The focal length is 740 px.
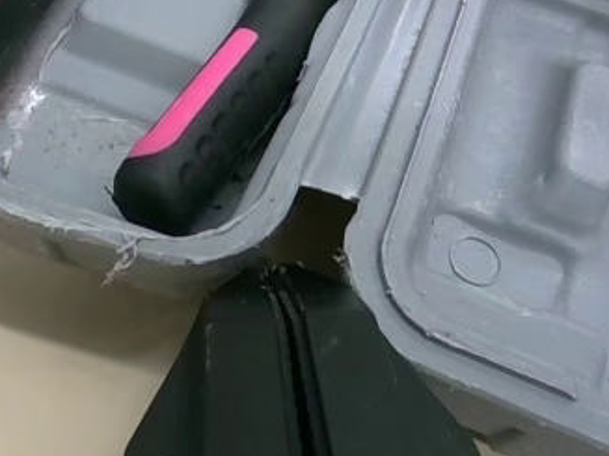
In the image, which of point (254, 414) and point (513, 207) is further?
point (513, 207)

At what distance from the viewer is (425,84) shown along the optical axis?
3.92 inches

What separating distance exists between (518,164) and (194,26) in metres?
0.053

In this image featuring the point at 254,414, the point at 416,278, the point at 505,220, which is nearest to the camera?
the point at 254,414

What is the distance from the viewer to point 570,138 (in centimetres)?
10.9

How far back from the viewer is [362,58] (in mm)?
99

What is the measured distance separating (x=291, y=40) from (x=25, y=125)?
4.0cm

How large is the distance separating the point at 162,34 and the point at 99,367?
0.051 m

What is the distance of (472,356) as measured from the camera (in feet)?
0.263

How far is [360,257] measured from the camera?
0.083m

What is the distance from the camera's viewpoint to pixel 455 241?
102 mm

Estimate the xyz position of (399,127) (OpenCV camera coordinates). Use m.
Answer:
(0.012, -0.013, 0.095)

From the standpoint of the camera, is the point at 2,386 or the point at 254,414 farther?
the point at 2,386

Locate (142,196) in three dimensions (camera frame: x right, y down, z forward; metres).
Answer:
(-0.020, -0.004, 0.088)

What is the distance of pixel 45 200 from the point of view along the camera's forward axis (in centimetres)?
7.9

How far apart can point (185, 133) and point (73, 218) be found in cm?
1.9

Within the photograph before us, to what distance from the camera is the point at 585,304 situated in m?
0.105

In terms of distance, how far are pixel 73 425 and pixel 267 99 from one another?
0.052 m

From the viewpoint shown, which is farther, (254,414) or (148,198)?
(148,198)

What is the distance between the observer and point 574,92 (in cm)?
11.5

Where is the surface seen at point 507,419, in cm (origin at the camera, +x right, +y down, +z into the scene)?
(2.2, 2.1, 8.2)

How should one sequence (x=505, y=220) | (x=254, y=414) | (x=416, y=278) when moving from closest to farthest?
(x=254, y=414)
(x=416, y=278)
(x=505, y=220)

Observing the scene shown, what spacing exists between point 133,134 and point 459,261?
4.9cm
